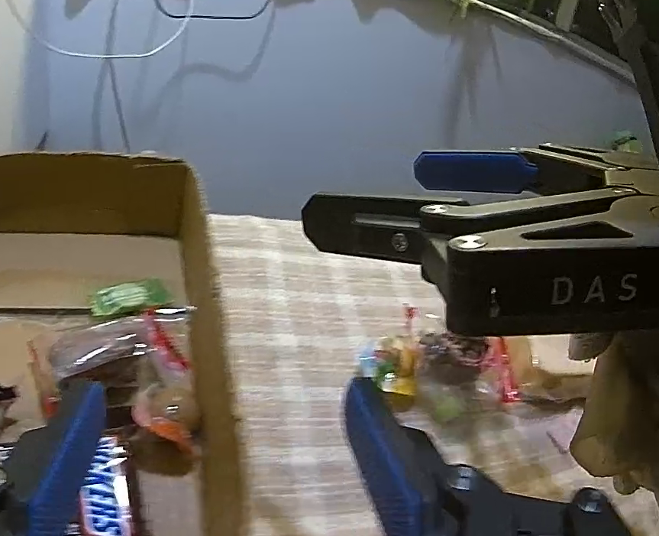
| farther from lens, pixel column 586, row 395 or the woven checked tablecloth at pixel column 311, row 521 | pixel column 586, row 395 |
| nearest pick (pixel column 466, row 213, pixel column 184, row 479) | pixel column 466, row 213 |
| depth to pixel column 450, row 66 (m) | 0.75 |
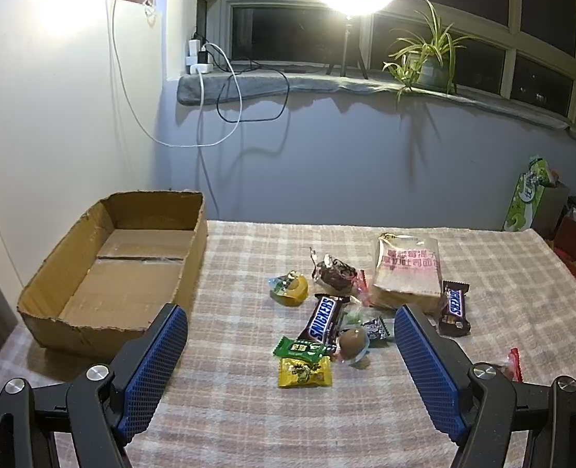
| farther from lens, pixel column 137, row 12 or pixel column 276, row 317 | pixel column 137, row 12 |
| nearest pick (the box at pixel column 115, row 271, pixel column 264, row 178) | box at pixel column 115, row 271 |
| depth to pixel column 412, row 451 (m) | 0.20 |
